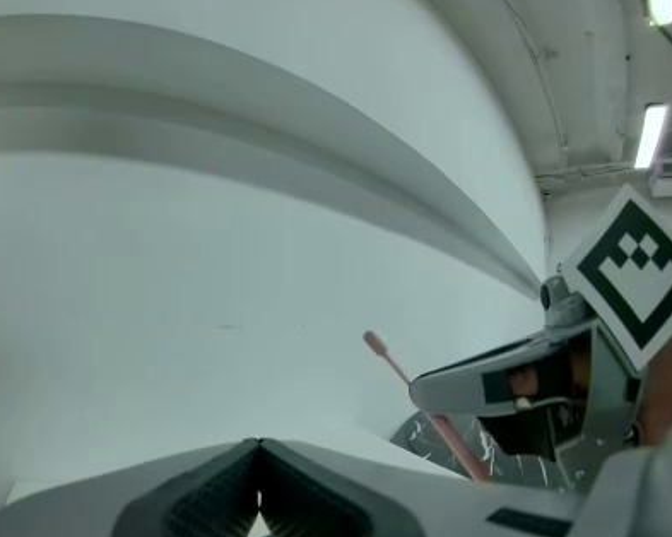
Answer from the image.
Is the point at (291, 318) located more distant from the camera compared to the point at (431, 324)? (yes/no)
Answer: no
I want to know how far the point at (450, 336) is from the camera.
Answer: 1133 mm or so.
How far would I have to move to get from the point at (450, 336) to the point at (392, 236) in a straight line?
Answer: Around 594 mm.
